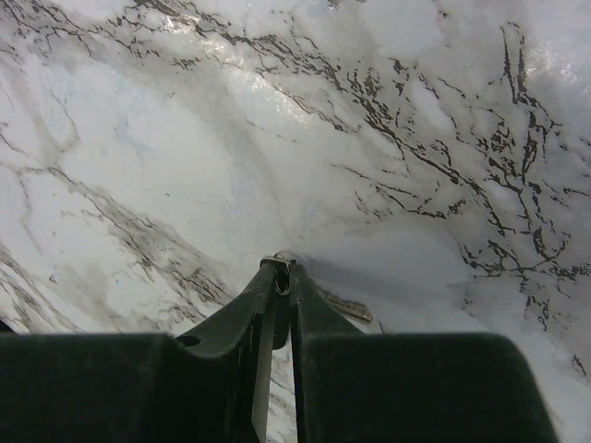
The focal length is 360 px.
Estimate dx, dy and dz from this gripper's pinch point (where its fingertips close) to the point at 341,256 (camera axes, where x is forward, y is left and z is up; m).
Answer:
(-0.005, -0.023, 0.007)

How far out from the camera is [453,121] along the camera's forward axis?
4.27 inches

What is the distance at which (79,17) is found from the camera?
14.4 centimetres

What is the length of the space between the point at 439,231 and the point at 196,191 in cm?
10.1

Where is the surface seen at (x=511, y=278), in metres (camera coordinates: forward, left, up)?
(0.122, -0.072, -0.019)

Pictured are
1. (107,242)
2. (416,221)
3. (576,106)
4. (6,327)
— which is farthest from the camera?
(6,327)

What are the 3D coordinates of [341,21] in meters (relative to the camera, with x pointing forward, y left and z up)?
(0.109, -0.013, 0.061)

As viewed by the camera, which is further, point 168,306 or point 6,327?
point 6,327

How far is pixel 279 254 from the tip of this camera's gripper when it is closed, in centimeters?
1.0

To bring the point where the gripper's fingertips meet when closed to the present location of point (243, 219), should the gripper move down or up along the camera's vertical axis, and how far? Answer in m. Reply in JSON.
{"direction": "up", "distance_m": 0.021}

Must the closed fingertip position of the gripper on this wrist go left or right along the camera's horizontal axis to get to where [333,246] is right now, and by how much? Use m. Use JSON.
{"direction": "right", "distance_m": 0.020}

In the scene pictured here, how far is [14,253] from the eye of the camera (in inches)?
9.66

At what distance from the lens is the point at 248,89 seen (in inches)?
5.08

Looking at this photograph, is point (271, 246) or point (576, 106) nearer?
point (576, 106)

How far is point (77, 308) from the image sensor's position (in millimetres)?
245

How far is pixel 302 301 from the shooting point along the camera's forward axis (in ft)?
0.334

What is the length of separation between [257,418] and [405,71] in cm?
10.8

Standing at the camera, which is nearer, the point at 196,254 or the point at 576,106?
the point at 576,106

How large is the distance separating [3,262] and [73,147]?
145 mm

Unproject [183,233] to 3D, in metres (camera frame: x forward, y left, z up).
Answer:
(0.173, 0.055, -0.005)

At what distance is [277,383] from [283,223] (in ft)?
0.323

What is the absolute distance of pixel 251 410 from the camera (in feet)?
0.286

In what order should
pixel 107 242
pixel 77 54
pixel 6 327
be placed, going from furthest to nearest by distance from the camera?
pixel 6 327 → pixel 107 242 → pixel 77 54

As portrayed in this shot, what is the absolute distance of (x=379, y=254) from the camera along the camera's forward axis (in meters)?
0.137

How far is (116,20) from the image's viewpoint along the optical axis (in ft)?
0.452

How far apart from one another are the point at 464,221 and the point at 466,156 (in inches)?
0.88

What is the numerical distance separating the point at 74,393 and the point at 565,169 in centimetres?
12.4
